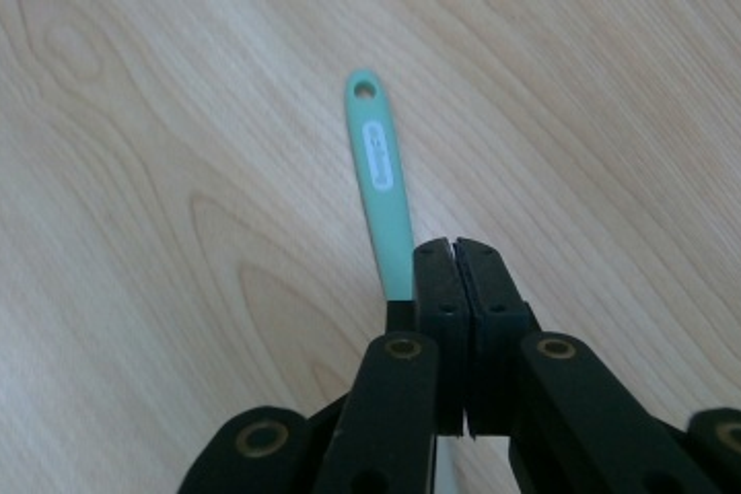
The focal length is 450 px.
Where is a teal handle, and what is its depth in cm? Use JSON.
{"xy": [369, 126], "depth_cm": 14.9}
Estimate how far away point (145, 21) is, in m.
0.149
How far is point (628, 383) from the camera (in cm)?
15.0
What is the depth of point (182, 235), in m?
0.140
